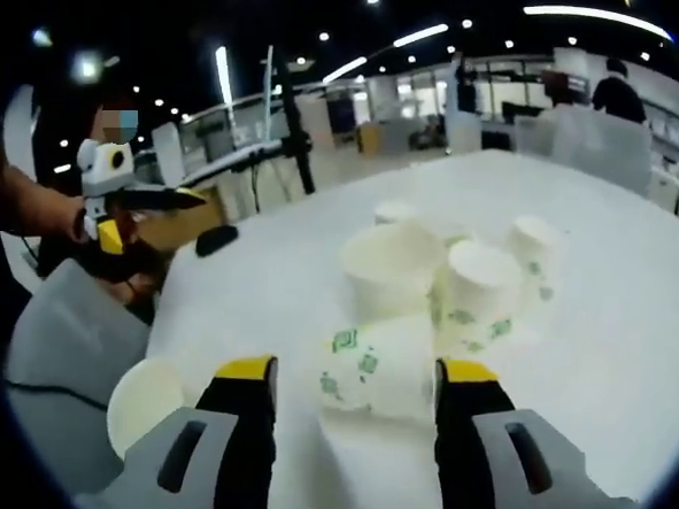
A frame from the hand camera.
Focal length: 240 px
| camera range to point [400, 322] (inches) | 5.3 |
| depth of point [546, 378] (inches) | 4.5 |
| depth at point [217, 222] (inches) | 72.6 |
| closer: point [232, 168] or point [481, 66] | point [232, 168] |
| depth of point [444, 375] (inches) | 3.4 |
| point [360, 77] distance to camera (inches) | 181.7 |
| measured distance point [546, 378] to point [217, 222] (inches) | 83.5 |
